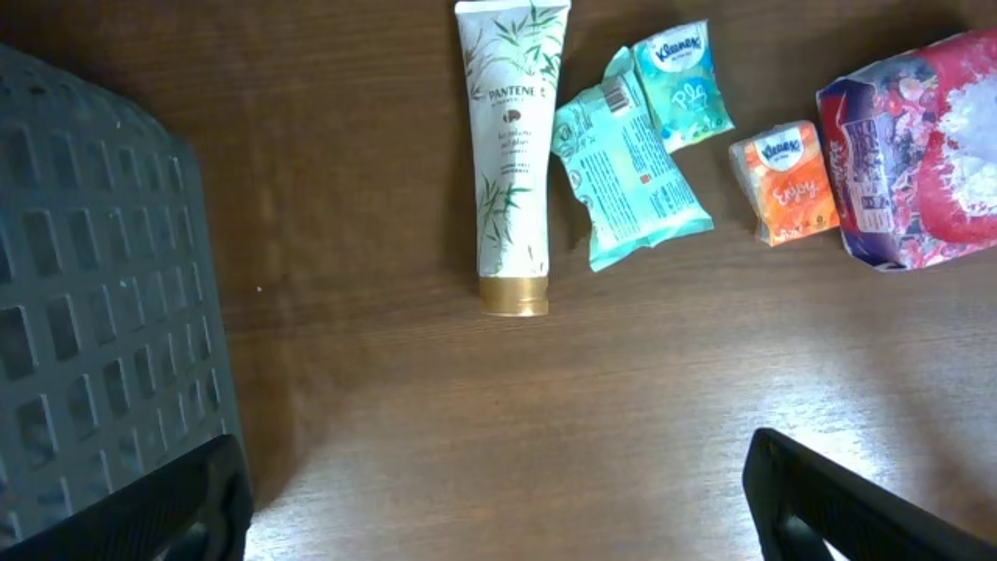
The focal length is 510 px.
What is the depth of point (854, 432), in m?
0.398
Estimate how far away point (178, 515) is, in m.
0.076
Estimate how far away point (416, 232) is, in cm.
37.2
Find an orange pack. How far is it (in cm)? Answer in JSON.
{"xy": [776, 158], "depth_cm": 33.7}
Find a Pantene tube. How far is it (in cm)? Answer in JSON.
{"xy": [510, 28], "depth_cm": 32.9}
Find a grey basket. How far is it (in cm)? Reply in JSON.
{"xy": [116, 374], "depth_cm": 24.2}
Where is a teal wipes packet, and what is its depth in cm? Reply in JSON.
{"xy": [631, 189], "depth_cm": 32.8}
